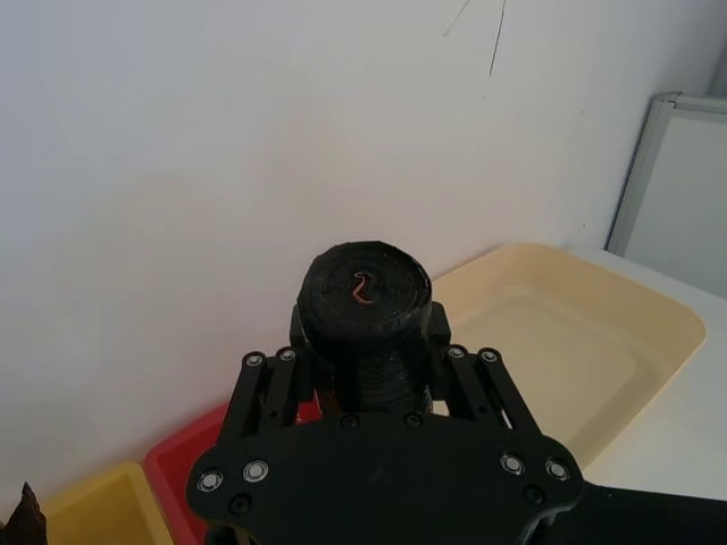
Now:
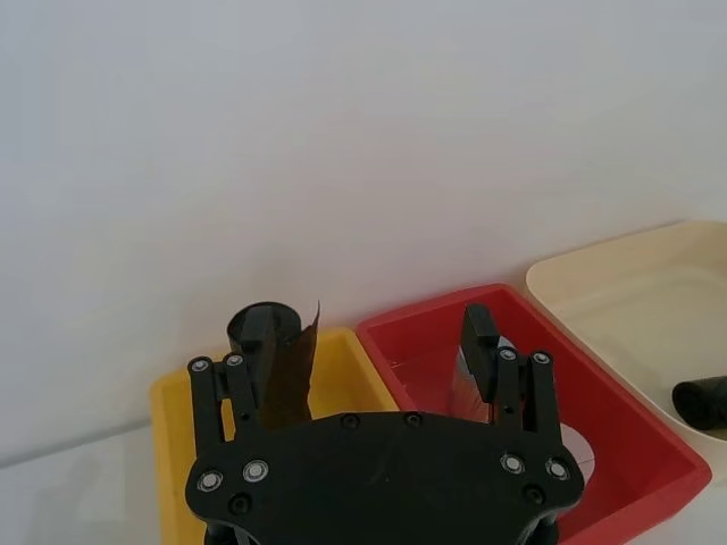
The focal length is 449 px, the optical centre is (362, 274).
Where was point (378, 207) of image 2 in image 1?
[133, 319]
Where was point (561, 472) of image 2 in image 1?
on the gripper
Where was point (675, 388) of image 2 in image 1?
hidden
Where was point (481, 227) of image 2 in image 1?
[277, 307]
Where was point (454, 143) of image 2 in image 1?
[211, 233]
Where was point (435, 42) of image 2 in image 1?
[144, 135]
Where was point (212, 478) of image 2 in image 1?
on the gripper
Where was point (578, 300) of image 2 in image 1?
hidden
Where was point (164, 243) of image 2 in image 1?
out of view
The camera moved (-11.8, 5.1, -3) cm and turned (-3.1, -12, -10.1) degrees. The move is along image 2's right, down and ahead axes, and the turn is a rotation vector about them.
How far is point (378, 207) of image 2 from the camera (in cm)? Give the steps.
In image 1: (133, 319)
Lens distortion: small
With the camera's turn undone = (133, 319) rotated by (3.1, 12, 10.1) degrees = (240, 262)
Shift in x = 240 - 378 = -138 px
Pixels from centre = 240 - 362 = -122 px
Depth = (focal length · move right - pixels from centre · move ahead) / shift = (449 · (-11.8) - (-122) · (-3)) / (-138) = (-5298.2 - 366) / (-138) = -5664.2 / (-138) = 41.0 cm
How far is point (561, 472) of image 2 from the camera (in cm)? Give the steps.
In image 1: it moves with the camera, so can't triangulate
Depth by eye ≈ 10.7 cm
